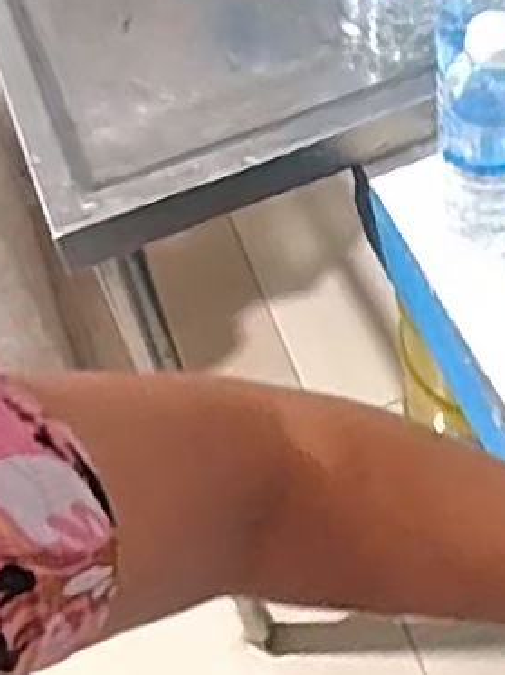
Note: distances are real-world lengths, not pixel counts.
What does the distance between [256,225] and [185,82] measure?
96.5 centimetres

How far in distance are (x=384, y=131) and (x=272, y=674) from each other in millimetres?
870

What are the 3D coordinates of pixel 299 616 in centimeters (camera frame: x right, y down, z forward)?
(6.2, 33.7, 144.1)

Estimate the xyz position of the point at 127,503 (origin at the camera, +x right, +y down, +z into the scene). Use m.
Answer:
(-0.039, 0.051, 0.371)

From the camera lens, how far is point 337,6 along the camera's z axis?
0.799 metres

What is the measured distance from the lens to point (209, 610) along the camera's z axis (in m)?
1.418

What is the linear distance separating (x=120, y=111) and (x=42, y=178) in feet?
0.296

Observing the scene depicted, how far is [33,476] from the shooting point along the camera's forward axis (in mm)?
286

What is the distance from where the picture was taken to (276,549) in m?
0.406

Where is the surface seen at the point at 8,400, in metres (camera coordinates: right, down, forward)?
(-0.061, 0.015, 0.292)

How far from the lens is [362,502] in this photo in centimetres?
40.8

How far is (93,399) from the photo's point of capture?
361 mm

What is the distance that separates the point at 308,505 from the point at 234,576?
36 mm

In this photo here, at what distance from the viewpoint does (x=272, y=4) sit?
83.1 centimetres

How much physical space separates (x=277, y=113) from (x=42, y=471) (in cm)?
49.9

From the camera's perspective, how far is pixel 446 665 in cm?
141.8

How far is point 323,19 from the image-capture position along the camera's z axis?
2.618ft

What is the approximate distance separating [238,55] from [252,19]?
4.2 cm
